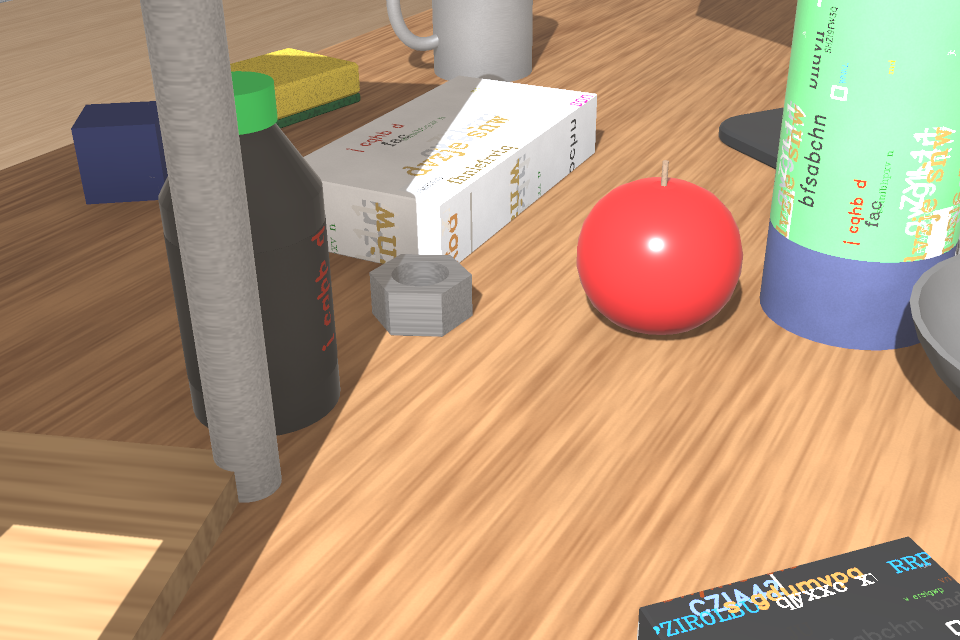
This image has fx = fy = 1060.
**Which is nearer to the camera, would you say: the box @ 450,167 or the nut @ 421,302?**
Of the box @ 450,167 and the nut @ 421,302, the lower depth value goes to the nut.

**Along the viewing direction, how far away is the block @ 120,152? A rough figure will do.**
As far as I can tell, the block @ 120,152 is 23 inches from the camera.

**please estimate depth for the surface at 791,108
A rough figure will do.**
The surface at 791,108 sits 17 inches from the camera.

